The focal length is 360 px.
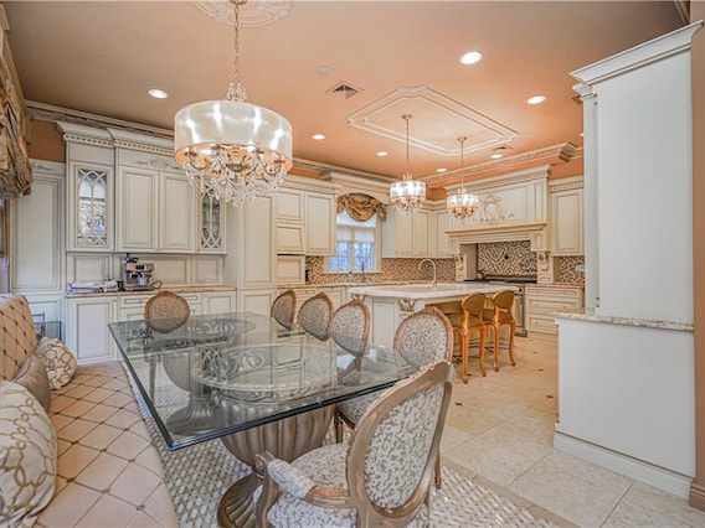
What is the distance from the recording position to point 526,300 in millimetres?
6089

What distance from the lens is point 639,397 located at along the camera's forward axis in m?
2.11

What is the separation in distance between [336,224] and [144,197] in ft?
10.8

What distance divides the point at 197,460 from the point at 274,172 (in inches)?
72.8

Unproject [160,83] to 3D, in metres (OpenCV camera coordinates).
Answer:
(-1.78, -1.67, 3.30)

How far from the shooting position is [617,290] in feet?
7.26

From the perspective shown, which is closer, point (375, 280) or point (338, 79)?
point (338, 79)

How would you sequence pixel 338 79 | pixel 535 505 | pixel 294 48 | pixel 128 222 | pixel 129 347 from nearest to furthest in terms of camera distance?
1. pixel 535 505
2. pixel 129 347
3. pixel 294 48
4. pixel 338 79
5. pixel 128 222

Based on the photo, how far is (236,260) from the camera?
15.7 feet

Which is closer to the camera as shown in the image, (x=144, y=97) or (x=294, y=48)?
(x=294, y=48)

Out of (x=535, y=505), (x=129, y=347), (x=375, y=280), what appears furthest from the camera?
(x=375, y=280)

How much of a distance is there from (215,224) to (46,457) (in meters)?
4.07

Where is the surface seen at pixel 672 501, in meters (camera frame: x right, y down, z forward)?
(1.60, 1.19, 1.91)

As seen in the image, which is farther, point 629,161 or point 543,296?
point 543,296

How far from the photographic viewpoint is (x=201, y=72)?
10.3 feet

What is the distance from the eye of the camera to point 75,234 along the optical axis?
3.76 metres

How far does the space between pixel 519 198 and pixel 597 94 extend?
4.00 meters

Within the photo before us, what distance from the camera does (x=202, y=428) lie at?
3.82 ft

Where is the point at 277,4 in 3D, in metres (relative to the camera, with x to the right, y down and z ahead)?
(-0.48, -1.65, 2.29)

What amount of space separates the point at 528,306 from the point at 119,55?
619 centimetres

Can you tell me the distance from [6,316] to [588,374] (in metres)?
3.25

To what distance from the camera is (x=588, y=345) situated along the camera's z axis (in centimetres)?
232

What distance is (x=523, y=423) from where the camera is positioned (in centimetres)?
280
